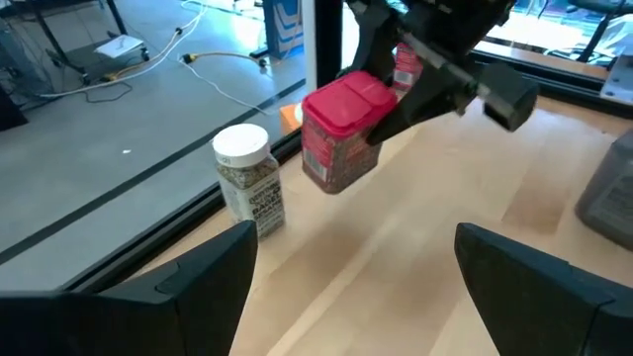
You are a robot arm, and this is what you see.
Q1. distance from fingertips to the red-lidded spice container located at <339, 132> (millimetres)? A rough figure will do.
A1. 120 millimetres.

